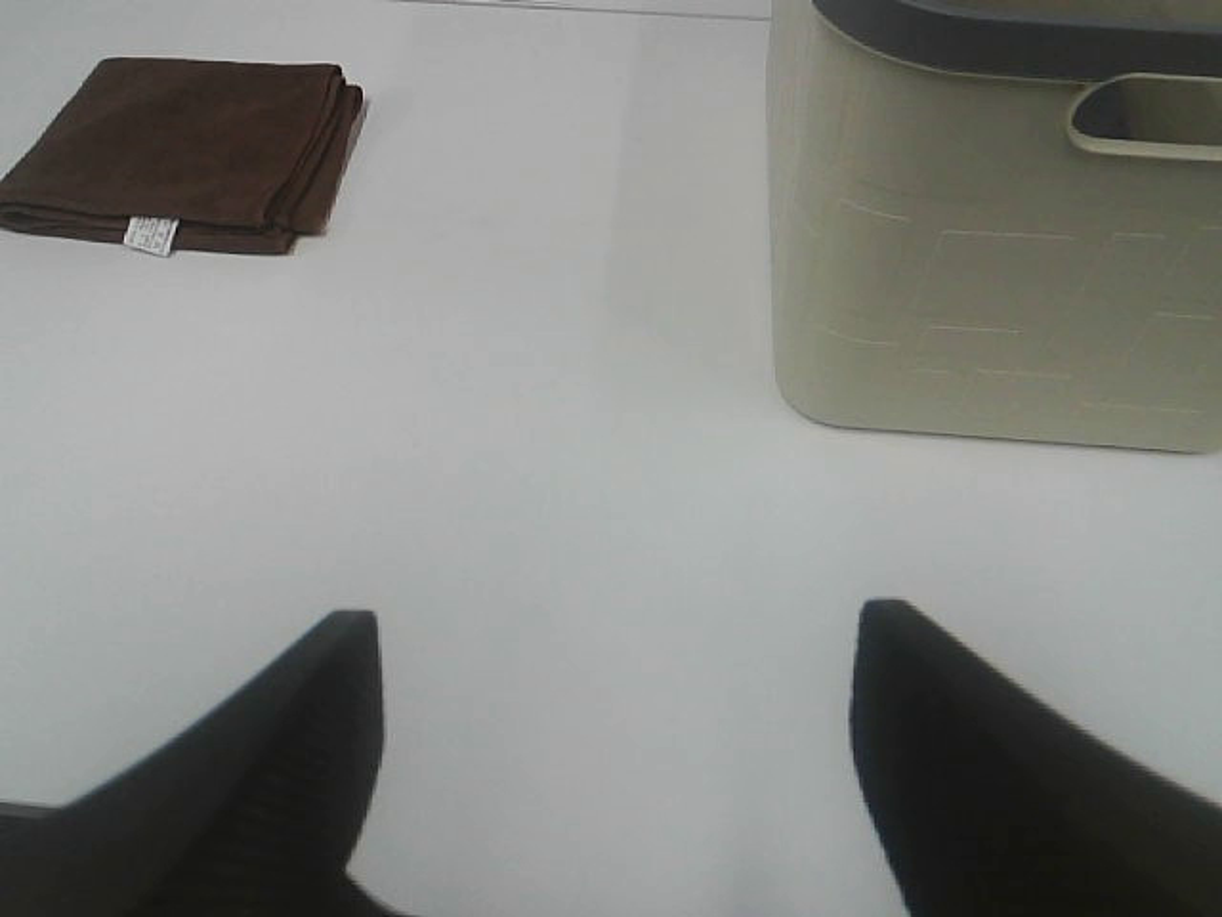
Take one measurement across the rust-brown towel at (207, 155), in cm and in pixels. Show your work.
Actual size ≈ 17.3 cm
Edges: (30, 149), (341, 161)
Size in pixels = sqrt((341 - 30)^2 + (161 - 149)^2) = 311 px
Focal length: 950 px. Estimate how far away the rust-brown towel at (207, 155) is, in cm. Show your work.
Distance from the camera = focal length * actual size / size in pixels = 950 * 17.3 / 311 = 52.8 cm
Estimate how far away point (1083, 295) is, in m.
0.36
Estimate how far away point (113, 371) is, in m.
0.47
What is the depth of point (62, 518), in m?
0.42
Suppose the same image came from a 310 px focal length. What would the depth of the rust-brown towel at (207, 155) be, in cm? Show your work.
Distance from the camera = focal length * actual size / size in pixels = 310 * 17.3 / 311 = 17.2 cm
